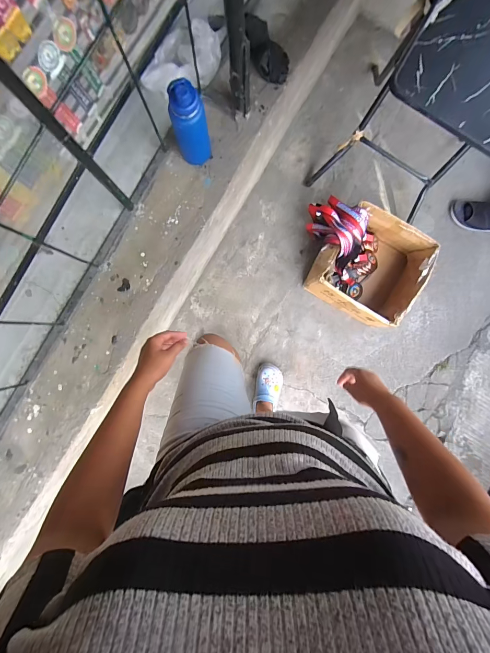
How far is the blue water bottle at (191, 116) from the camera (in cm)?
83.6
